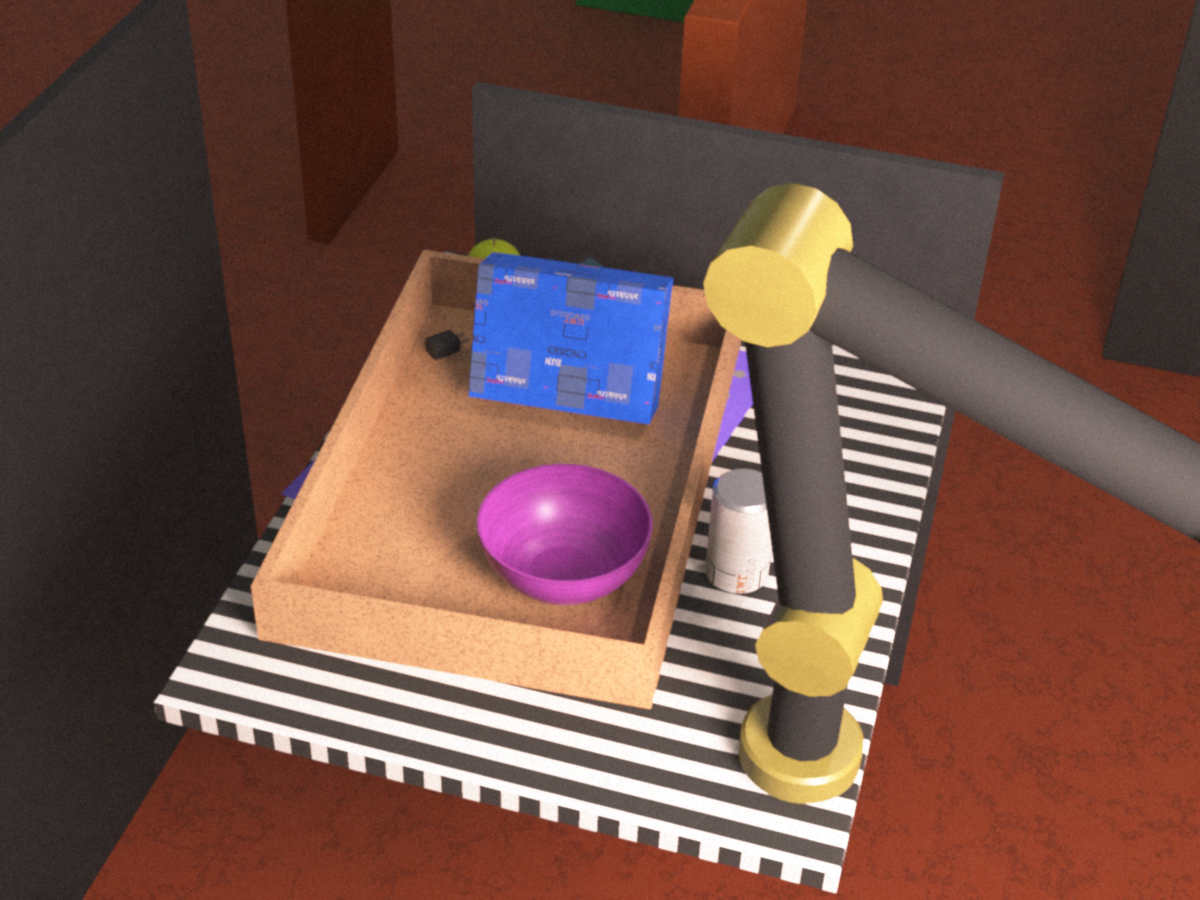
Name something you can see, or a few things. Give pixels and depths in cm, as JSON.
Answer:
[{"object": "can", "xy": [738, 533], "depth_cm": 177.2}, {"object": "plug", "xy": [444, 344], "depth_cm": 210.4}]

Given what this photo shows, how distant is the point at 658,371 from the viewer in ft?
6.574

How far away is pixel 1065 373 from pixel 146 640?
1.525 metres

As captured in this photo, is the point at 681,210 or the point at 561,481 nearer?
the point at 561,481

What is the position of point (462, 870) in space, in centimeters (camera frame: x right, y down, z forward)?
(-19.4, 59.2, 248.0)

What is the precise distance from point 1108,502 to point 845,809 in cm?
165.2

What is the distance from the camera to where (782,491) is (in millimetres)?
1429

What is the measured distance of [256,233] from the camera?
3680mm

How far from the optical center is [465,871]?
2479mm

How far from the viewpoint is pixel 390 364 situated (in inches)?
80.69

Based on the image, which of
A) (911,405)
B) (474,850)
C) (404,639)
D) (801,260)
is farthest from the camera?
(474,850)

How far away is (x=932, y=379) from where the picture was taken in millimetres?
1323

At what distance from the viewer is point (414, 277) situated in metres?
2.119

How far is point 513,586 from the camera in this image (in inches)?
69.48

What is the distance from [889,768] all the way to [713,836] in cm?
110.5

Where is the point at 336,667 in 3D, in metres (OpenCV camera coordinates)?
(-0.260, 0.215, 1.738)

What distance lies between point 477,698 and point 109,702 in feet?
2.842

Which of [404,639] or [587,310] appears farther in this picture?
[587,310]
